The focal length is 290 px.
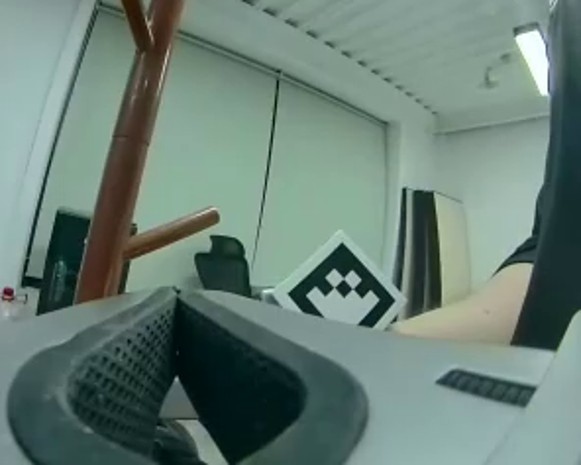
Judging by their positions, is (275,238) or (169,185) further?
(275,238)

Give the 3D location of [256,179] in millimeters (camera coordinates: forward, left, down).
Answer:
(2530, 279, -443)

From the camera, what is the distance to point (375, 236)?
3.725 metres

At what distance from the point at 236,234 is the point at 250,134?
2.816 feet

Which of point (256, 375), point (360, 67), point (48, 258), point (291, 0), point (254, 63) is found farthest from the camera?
point (360, 67)

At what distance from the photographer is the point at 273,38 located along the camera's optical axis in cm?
226.0

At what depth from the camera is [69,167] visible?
152.0 cm

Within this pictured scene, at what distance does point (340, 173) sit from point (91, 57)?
2640 millimetres

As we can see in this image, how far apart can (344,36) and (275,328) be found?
3076mm

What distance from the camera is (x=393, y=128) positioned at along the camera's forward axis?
3751 millimetres

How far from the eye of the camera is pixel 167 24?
19.7cm

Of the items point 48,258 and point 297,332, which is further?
point 48,258

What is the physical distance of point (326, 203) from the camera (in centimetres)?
313.6

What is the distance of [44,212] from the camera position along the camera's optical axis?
1455 millimetres

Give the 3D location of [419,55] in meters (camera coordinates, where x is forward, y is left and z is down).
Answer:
(2.742, -1.407, -1.635)

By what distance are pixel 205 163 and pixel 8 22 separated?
5.877ft

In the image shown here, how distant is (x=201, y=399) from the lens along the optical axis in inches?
3.96

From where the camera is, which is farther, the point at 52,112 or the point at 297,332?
the point at 52,112

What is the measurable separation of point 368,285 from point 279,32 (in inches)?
107.58

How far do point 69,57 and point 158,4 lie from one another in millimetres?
1892

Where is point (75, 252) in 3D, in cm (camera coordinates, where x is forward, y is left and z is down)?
(110.0, 91.8, 13.9)

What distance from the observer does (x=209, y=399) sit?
3.86 inches

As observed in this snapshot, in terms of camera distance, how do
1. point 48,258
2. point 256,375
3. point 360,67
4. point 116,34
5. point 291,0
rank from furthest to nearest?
1. point 360,67
2. point 291,0
3. point 116,34
4. point 48,258
5. point 256,375
